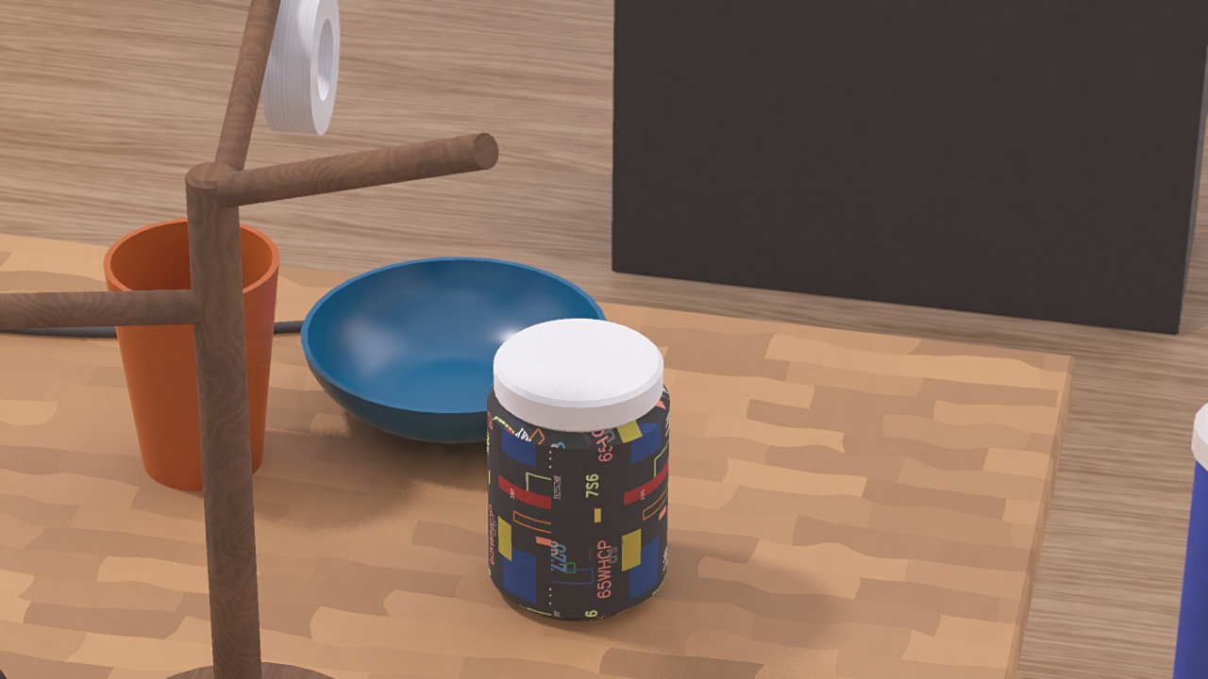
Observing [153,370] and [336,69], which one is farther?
[153,370]

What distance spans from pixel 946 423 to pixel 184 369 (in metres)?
0.35

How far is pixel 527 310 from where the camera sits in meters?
1.73

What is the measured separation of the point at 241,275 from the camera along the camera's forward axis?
133.5 cm

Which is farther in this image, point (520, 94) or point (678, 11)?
point (520, 94)

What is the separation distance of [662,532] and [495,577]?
0.07 m

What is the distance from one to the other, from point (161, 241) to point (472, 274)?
0.565ft

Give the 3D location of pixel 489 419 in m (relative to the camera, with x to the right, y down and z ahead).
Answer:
(-0.048, 0.033, 1.520)

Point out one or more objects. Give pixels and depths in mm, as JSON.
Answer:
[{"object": "bowl", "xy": [429, 339], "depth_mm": 1729}, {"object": "jar", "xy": [578, 470], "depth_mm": 1499}]

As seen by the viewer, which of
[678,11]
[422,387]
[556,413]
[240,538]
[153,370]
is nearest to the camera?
[240,538]

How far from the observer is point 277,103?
1.40 m

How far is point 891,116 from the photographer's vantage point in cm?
327.6

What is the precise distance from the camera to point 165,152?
3624 mm

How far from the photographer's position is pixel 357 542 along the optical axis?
5.231 ft

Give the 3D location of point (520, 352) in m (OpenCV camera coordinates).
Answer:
(-0.035, 0.005, 1.521)

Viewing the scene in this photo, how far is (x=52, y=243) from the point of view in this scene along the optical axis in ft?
5.98

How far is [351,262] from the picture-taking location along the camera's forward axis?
343.5 centimetres

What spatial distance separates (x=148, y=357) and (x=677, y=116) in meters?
1.76
